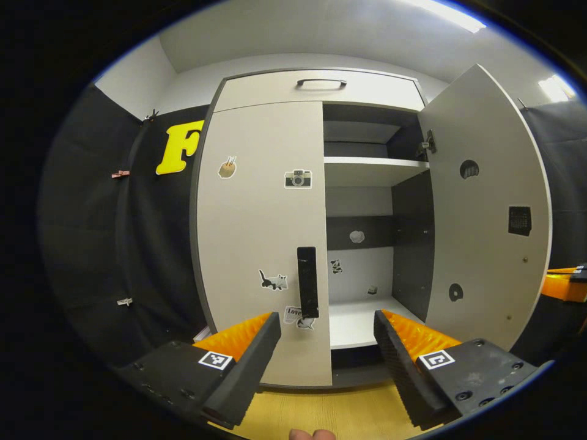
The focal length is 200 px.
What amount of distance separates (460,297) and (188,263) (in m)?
0.958

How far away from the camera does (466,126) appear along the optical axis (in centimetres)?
19.0

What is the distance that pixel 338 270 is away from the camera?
66.4 centimetres

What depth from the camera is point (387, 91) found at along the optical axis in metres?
0.340

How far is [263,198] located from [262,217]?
0.129ft

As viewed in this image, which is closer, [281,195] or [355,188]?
[281,195]

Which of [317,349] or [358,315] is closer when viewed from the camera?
[317,349]

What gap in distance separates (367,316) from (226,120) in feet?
2.343

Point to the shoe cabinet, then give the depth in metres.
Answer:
(315,85), 0.359 metres

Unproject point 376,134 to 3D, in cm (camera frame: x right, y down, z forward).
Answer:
(25.4, -31.6, 53.2)

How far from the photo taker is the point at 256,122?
366 millimetres

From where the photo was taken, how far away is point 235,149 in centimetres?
36.7

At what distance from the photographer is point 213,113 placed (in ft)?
1.246

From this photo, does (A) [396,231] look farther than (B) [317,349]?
Yes

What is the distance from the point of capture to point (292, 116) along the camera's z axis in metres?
0.359

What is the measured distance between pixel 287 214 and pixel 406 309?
50.8 cm

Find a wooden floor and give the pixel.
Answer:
[328, 415]

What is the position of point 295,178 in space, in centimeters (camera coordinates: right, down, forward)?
(0.1, -8.6, 35.1)

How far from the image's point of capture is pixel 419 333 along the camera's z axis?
3.22 inches
